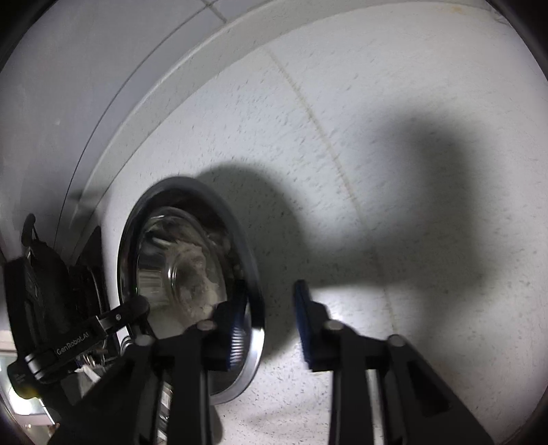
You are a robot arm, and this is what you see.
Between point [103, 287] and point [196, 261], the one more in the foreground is point [196, 261].
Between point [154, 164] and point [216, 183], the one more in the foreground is point [216, 183].
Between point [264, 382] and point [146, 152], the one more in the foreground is point [264, 382].
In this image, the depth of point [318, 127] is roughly 5.9 inches.
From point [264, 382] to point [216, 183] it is 7.6 inches.
